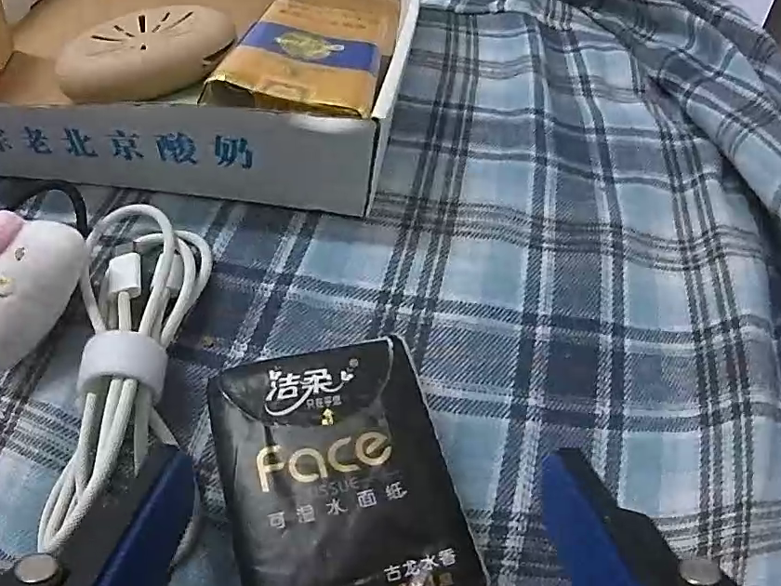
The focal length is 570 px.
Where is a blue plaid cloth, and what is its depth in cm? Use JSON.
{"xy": [550, 204], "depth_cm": 19.5}
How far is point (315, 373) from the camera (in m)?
0.13
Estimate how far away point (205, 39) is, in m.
0.21
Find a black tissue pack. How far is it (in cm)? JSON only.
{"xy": [346, 492], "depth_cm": 11.1}
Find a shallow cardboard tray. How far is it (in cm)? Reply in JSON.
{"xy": [123, 157], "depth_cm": 17.3}
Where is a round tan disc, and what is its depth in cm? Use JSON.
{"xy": [146, 55], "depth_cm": 19.6}
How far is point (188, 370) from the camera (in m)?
0.15
